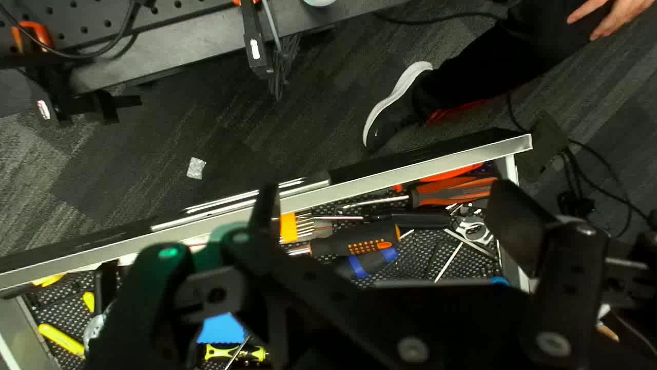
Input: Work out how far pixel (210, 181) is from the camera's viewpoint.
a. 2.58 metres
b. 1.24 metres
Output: b.
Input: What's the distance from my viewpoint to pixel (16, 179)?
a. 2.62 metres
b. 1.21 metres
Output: b.
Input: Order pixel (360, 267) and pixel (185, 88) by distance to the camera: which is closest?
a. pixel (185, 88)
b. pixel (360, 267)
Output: b.
